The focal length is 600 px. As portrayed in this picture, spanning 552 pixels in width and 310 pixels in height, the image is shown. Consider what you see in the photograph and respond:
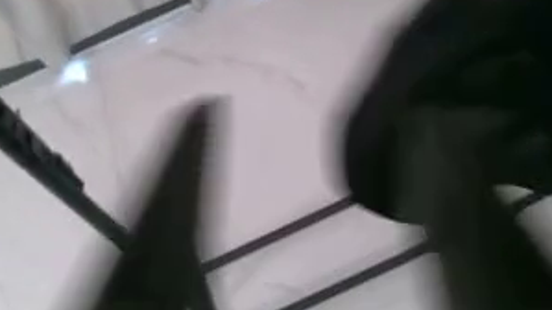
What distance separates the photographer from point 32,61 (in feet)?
4.877

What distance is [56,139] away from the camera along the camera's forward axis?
138.8 cm

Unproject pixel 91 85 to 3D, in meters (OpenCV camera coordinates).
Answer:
(-0.451, -0.170, 1.451)

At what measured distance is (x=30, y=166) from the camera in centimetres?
63.9

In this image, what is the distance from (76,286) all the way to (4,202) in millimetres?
307

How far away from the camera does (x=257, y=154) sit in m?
1.236

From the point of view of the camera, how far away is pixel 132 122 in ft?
4.454

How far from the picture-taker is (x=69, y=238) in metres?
1.237

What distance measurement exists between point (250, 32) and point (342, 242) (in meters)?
0.584

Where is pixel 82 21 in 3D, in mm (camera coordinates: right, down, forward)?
(-481, -333, 1466)

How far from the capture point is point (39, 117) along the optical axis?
56.58 inches

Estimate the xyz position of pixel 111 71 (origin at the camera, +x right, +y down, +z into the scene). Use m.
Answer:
(-0.404, -0.207, 1.461)

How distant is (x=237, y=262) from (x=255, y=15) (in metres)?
0.624

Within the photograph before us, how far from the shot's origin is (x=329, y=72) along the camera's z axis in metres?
1.301

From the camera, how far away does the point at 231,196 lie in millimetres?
1195

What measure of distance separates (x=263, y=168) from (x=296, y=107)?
0.511 ft

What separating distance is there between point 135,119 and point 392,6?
2.080ft
